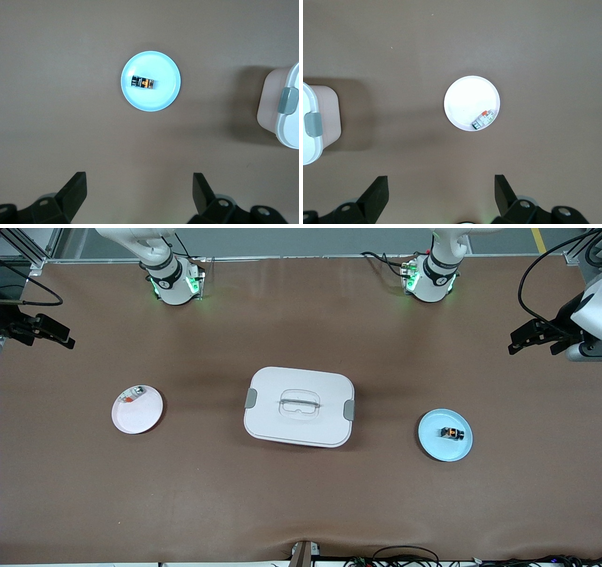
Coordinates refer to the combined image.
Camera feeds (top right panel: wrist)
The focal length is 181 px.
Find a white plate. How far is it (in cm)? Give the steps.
Pixel: (462, 100)
Opposite edges: (452, 123), (492, 83)
Apparent size = √((492 − 452)² + (123 − 83)²) = 57 px
Actual size ≈ 18.6 cm
Distance from the camera = focal length × actual size ÷ apparent size = 181 × 18.6 ÷ 57 = 59.1 cm
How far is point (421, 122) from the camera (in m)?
0.63
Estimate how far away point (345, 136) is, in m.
0.64
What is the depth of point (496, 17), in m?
0.57
